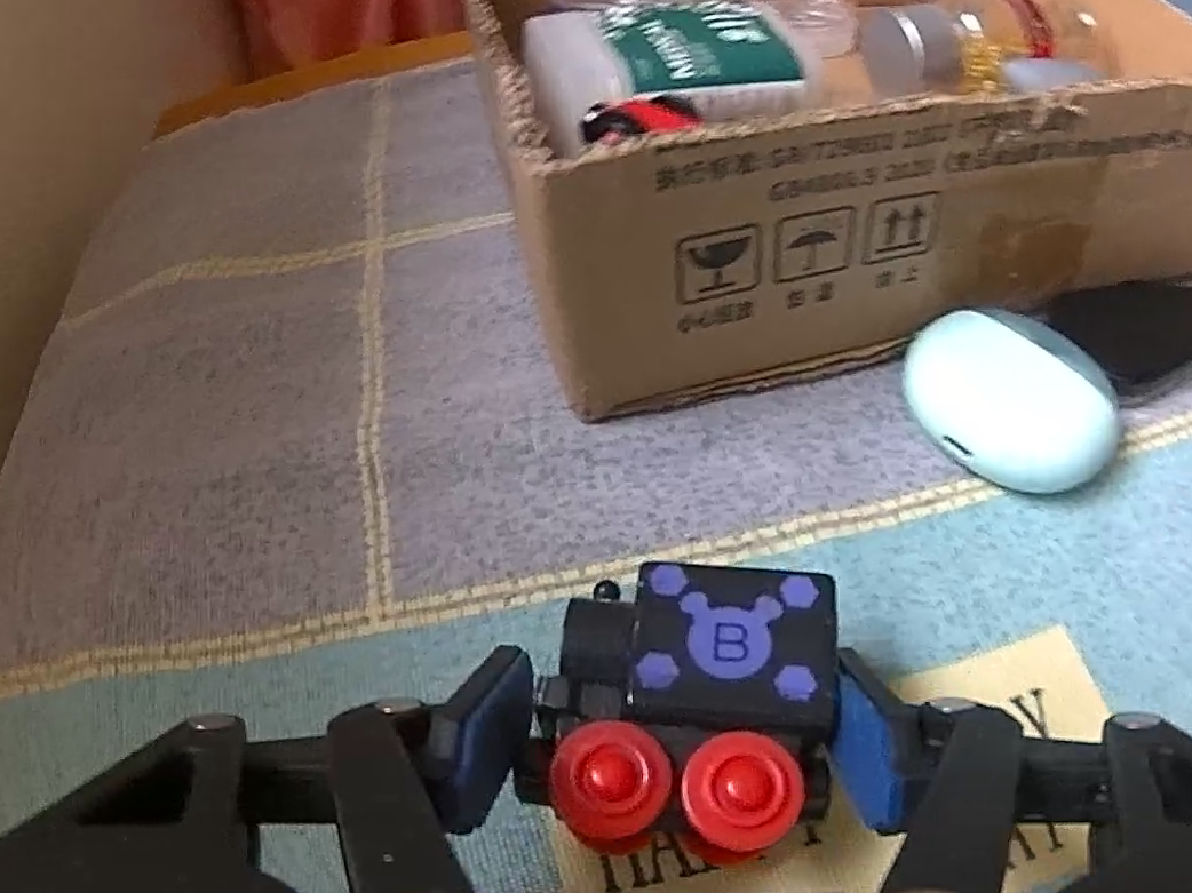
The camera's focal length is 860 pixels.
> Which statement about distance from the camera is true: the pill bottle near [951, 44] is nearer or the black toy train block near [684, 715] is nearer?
The black toy train block is nearer.
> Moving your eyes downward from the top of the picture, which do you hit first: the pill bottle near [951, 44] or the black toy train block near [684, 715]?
The pill bottle.
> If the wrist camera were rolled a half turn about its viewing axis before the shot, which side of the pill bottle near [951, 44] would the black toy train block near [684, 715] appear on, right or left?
Right.
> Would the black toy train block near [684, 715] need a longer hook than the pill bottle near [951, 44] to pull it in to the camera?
No.
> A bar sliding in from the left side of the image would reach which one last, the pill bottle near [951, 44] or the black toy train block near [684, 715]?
The pill bottle.
